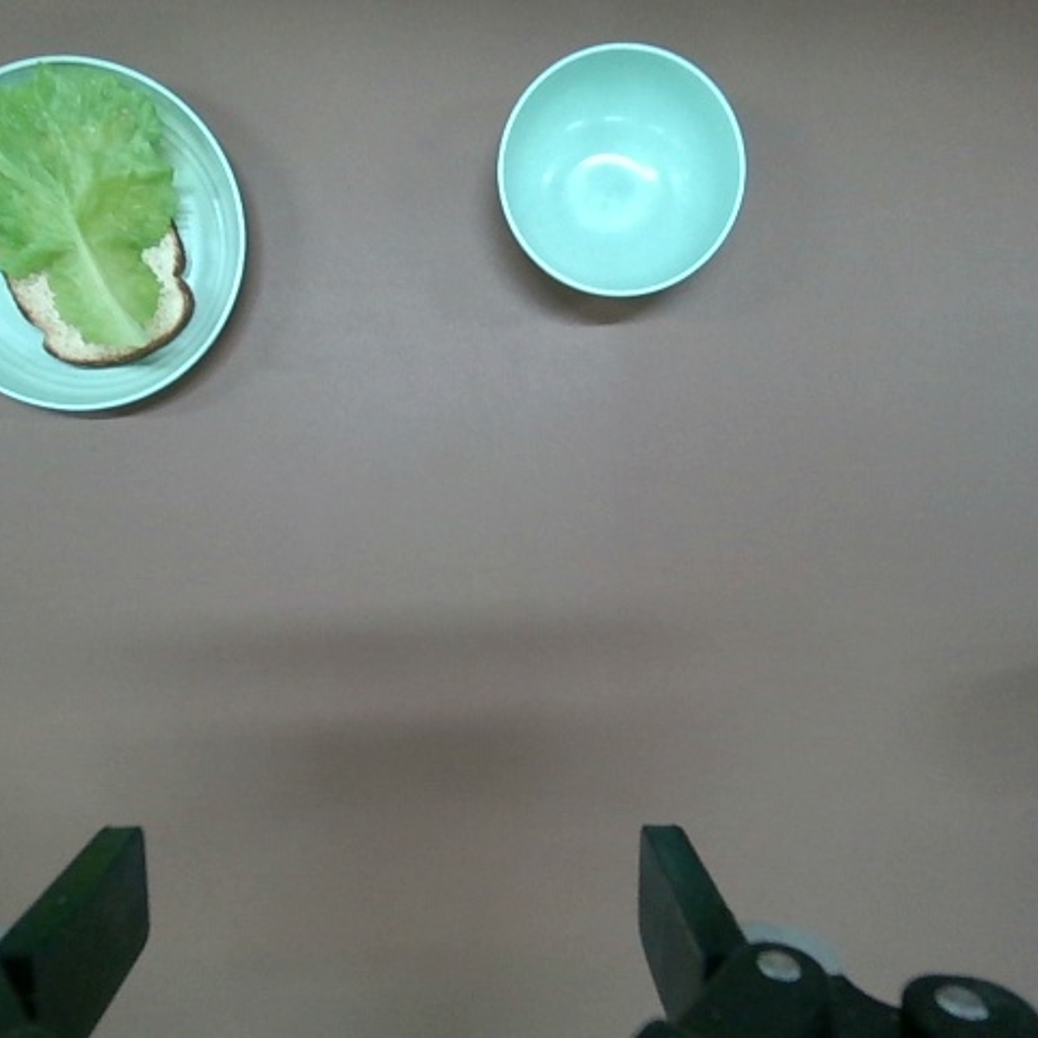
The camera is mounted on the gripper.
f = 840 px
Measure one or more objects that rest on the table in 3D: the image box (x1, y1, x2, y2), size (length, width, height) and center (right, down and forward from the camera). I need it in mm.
1. turquoise bowl: [497, 43, 746, 296]; [135, 126, 49]; [56, -196, 492] mm

